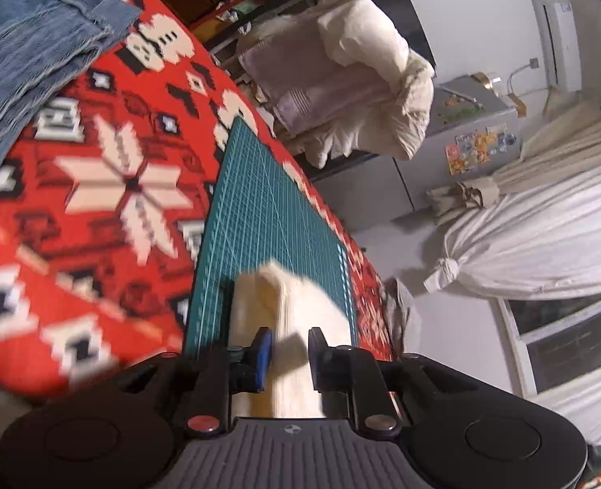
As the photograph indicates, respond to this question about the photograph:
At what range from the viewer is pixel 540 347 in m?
1.101

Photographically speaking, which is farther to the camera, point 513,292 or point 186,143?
point 513,292

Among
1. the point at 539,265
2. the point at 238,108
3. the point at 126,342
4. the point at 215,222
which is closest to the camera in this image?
the point at 126,342

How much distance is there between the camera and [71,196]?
0.117 metres

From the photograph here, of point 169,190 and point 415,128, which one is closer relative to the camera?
point 169,190

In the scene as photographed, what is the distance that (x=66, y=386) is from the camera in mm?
85

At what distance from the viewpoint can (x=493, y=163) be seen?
1493 millimetres

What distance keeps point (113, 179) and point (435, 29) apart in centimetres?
202.9

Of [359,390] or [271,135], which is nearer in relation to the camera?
[359,390]

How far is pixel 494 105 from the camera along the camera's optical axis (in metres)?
1.290

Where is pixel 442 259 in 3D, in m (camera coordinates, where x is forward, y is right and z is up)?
(1.472, 0.754, -0.072)

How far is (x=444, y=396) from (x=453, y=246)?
1.698 metres

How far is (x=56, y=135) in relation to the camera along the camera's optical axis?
114mm

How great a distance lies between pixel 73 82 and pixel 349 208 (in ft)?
5.783

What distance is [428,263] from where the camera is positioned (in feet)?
5.443

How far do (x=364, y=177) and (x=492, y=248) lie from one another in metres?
0.813

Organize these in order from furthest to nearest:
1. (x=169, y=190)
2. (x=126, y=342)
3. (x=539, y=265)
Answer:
(x=539, y=265) → (x=169, y=190) → (x=126, y=342)

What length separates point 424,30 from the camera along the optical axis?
54.73 inches

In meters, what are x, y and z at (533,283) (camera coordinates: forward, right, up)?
(1.164, 1.172, -0.169)

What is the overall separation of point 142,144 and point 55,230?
92 mm

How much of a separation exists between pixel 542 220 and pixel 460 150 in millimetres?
610

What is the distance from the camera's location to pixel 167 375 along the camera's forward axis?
7.5 centimetres

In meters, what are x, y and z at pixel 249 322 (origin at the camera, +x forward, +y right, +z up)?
(0.167, -0.029, -0.044)
